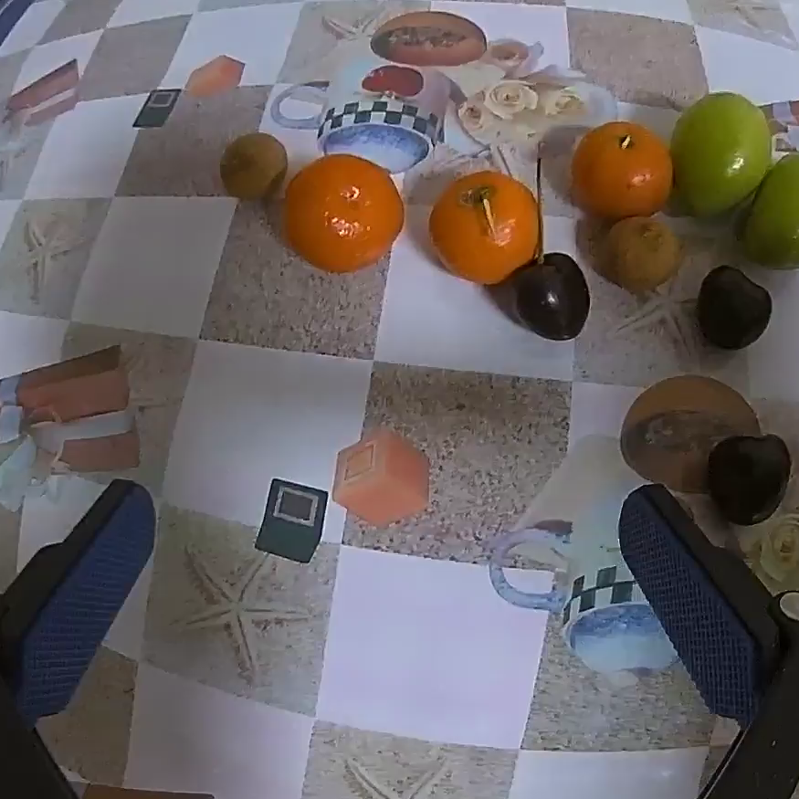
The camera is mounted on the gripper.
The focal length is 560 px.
Input: Would the orange at x=344, y=206 go between two walls 3 inches apart? (Y/N)
Output: Y
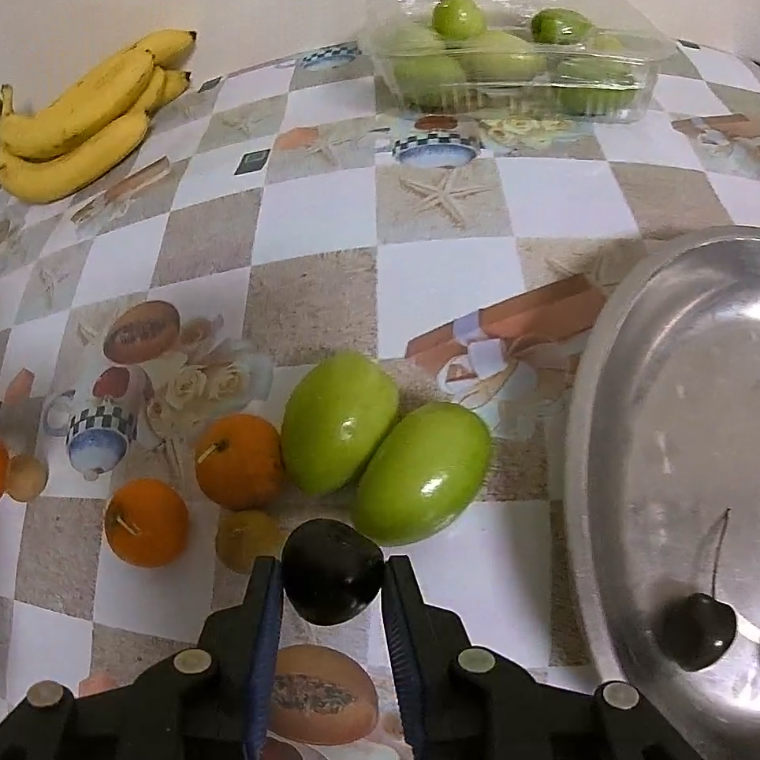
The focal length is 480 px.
Input: Would the dark cherry at x=330, y=568 go between two walls 2 inches apart? (Y/N)
Output: Y
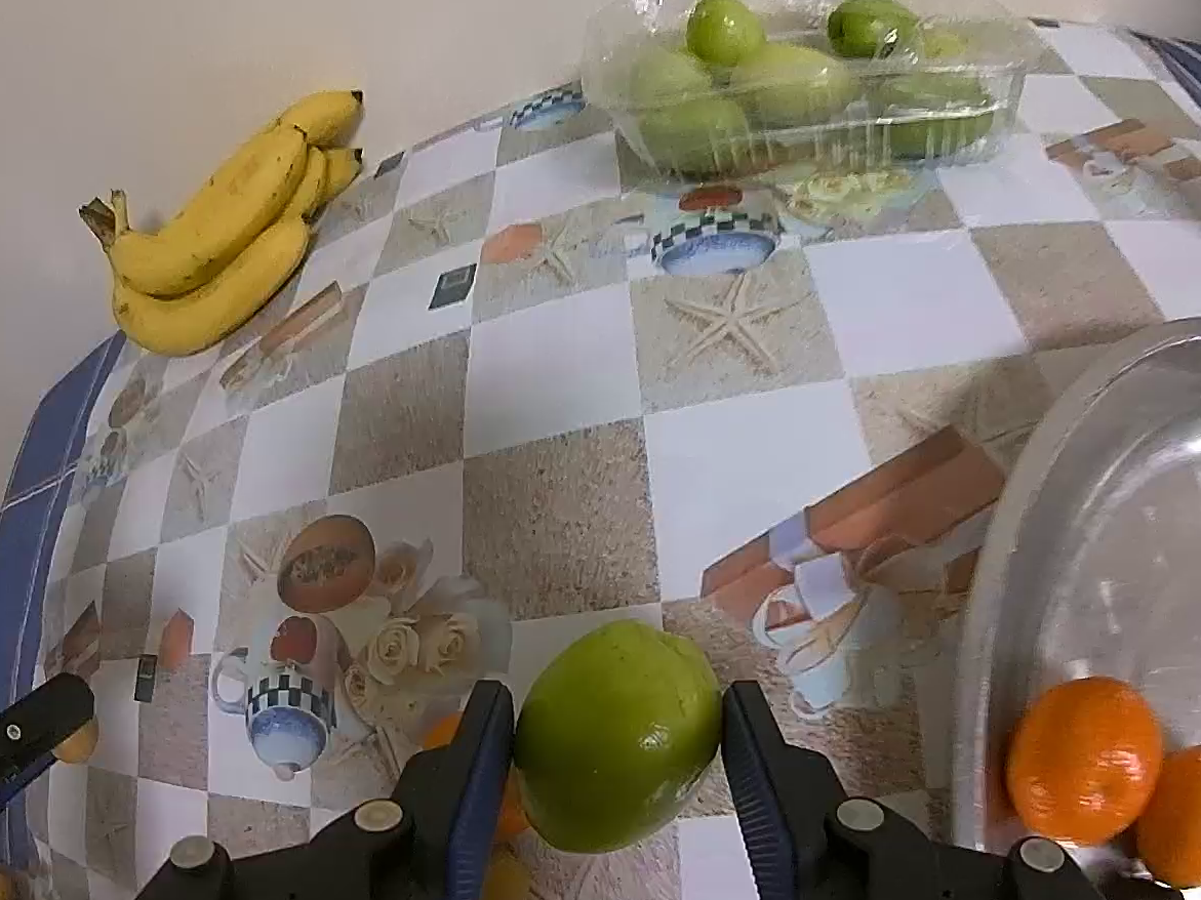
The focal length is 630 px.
Input: Would the large green fruit at x=622, y=718 go between two walls 0.72 inches apart? (Y/N)
Output: N
